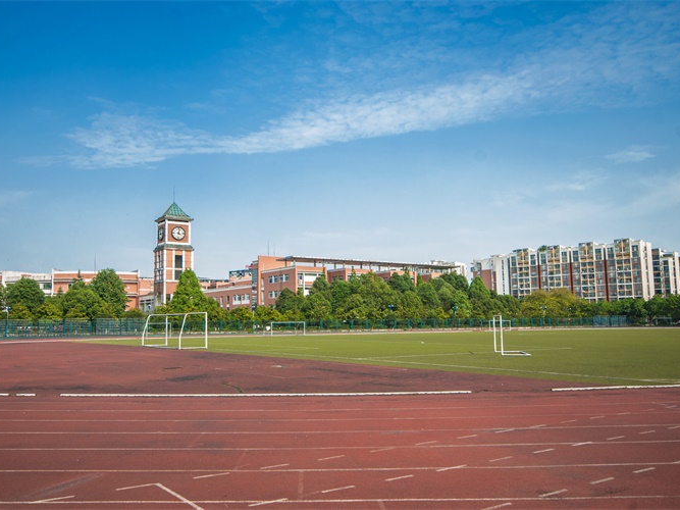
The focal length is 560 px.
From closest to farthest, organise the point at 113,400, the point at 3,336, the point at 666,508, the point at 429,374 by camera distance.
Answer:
the point at 666,508 < the point at 113,400 < the point at 429,374 < the point at 3,336

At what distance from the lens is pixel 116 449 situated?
7662 millimetres

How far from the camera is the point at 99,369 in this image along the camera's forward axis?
64.4ft

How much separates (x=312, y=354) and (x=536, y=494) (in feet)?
73.4

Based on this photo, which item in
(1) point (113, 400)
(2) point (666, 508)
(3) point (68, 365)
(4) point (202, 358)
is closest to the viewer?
(2) point (666, 508)

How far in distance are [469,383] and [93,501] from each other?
11.2m

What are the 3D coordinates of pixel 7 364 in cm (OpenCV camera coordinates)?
(-1335, 442, 2196)

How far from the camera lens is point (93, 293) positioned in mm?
71023

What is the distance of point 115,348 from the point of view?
34.7m

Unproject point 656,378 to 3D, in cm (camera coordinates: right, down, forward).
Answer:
(843, 332, 1543)

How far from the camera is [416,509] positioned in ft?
17.8

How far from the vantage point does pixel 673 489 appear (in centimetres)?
604

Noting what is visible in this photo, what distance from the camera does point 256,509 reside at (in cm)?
537

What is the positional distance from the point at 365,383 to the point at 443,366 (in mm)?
5605

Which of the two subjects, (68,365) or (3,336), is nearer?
(68,365)

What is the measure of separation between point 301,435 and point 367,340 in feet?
126

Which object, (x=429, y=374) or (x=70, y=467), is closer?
(x=70, y=467)

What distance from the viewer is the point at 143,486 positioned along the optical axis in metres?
6.05

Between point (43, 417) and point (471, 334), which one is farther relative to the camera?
point (471, 334)

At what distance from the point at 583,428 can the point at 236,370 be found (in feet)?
41.4

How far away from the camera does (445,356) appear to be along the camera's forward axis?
83.1 feet

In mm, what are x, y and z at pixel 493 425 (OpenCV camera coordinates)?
(2488, 2773, 9227)

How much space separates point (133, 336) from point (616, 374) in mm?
51444
